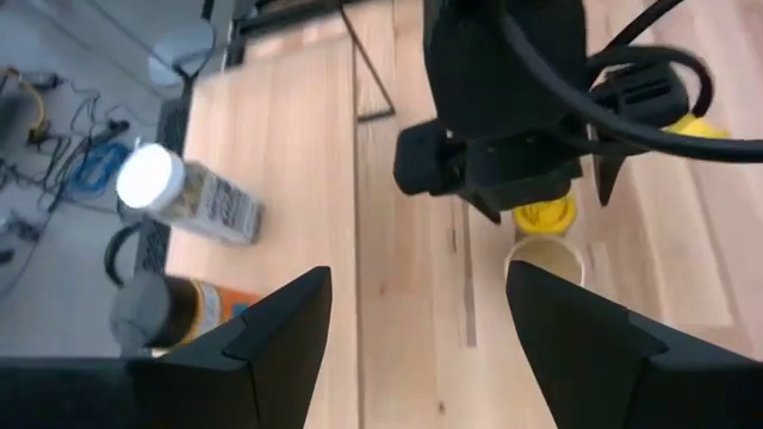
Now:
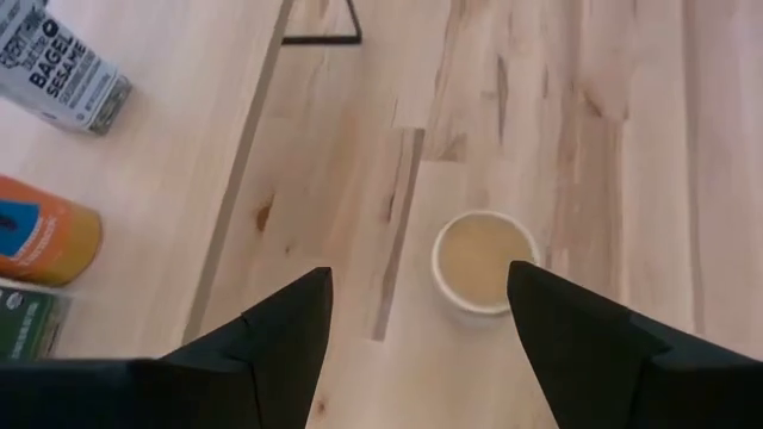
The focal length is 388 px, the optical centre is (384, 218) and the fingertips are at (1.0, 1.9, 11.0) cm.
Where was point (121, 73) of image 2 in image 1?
[258, 200]
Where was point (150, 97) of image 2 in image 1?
[278, 210]
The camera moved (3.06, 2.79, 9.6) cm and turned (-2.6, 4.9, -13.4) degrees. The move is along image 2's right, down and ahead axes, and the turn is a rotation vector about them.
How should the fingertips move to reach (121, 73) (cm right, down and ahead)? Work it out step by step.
Match in image 1: (258, 200)
Lens distortion: small
Corrected for the turn = (258, 200) rotated by (2.6, -4.9, 13.4) degrees = (230, 148)
Disparity in x = 230 − 121 = 109 px
Pixels from centre = 230 − 384 = -154 px
Depth = (focal length × move right − pixels from centre × move ahead) ÷ disparity = (388 × 3.06 − (-154) × 9.6) ÷ 109 = (1187.28 − (-1478.4)) ÷ 109 = 2665.68 ÷ 109 = 24.5 cm
Right of the camera ≈ -16.9 cm
Down from the camera ≈ -9.3 cm
From the fingertips = (right, down, depth) − fingertips = (-16.9, -9.3, 24.5) − (1.0, 1.9, 11.0) = (-17.9, -11.2, 13.5) cm
Between the fingers? no
